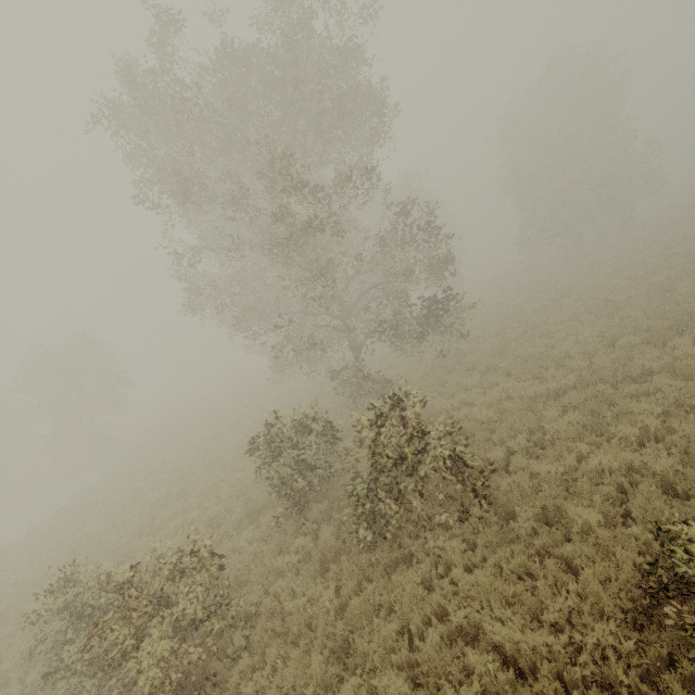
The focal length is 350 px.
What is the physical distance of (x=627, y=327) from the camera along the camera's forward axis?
42.8 feet

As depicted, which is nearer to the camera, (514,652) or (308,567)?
(514,652)

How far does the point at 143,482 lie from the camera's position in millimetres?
18484

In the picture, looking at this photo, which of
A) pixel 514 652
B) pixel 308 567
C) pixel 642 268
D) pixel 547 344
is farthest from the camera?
pixel 642 268

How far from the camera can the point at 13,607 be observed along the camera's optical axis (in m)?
11.4

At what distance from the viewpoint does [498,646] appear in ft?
16.4

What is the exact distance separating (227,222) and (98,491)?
57.0ft

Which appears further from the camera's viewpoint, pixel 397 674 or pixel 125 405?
pixel 125 405

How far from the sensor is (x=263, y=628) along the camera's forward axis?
21.7 feet

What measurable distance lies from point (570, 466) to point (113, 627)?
352 inches

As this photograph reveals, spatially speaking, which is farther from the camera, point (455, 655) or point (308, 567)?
point (308, 567)

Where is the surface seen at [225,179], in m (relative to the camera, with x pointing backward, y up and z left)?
(-12.74, 6.15, 4.48)

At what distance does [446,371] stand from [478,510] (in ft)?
31.3

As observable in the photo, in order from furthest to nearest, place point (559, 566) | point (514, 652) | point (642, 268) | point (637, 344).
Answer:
point (642, 268) → point (637, 344) → point (559, 566) → point (514, 652)

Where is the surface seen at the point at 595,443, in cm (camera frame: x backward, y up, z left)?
(-802, -222, -572)

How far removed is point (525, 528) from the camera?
659cm

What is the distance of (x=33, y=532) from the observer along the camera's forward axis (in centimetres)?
1775

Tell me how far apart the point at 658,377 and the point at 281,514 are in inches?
443
